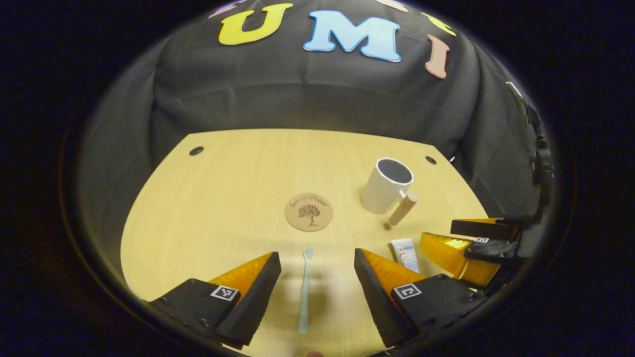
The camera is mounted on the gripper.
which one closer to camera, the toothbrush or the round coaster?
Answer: toothbrush
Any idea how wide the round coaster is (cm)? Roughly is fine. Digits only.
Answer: 9
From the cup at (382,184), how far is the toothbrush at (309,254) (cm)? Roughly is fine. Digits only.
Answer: 19
